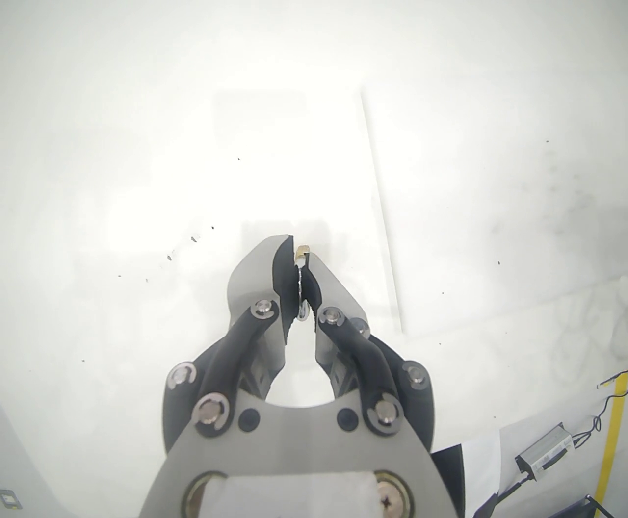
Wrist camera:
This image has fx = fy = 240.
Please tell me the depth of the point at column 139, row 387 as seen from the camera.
About 19cm.
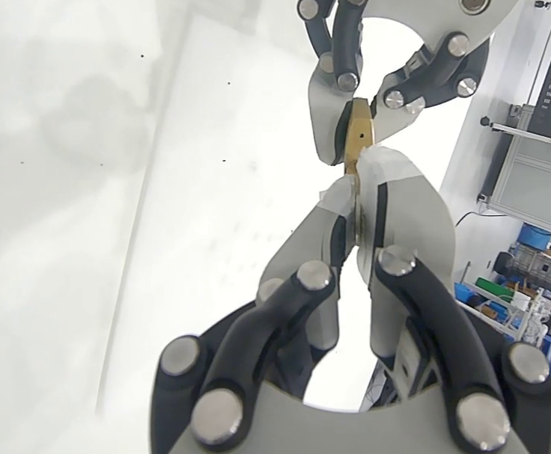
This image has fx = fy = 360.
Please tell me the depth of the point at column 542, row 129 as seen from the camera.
About 210cm.
